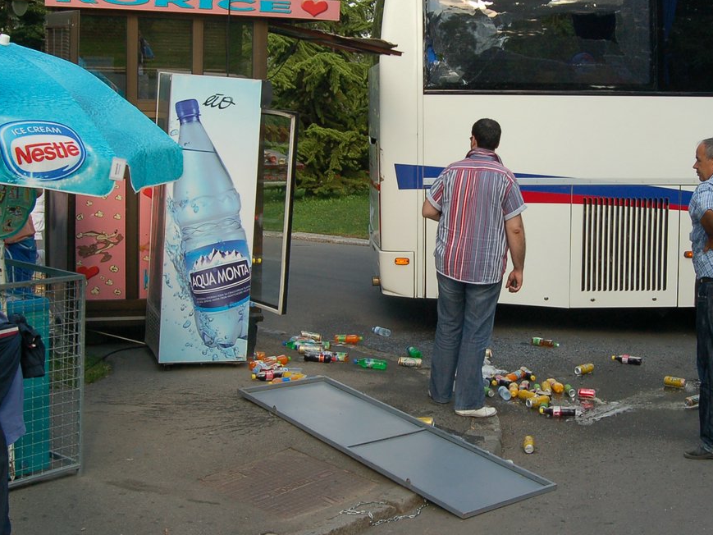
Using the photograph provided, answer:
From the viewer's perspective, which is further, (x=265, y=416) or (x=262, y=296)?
(x=262, y=296)

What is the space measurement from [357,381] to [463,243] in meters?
1.76

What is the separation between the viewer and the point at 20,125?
4565 millimetres

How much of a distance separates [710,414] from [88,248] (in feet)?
18.0

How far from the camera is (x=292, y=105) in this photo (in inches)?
945

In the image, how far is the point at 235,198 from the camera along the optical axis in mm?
7726

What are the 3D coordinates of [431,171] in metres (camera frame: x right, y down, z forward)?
(0.76, -0.97, 9.29)

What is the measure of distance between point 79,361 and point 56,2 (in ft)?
12.1

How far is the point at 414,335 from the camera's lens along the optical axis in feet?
32.3

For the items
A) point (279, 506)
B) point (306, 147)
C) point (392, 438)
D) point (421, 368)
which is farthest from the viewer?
point (306, 147)

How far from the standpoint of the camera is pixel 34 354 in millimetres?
3579

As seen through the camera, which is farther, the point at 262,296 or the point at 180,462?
the point at 262,296

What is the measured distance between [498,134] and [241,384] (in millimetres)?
2840

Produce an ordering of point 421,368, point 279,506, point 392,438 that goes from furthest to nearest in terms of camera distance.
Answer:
point 421,368
point 392,438
point 279,506

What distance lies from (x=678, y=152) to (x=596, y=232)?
119cm

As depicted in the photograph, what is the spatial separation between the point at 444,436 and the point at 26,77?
3390mm

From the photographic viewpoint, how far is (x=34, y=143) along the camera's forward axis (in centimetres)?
455

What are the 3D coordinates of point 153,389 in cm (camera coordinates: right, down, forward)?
(-155, 93, 747)

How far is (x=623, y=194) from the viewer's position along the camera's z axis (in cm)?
929

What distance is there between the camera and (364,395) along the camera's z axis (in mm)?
7134

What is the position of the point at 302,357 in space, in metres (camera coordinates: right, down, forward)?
(-0.48, 0.81, 8.67)

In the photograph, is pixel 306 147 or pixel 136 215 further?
pixel 306 147

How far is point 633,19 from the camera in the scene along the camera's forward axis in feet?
30.0
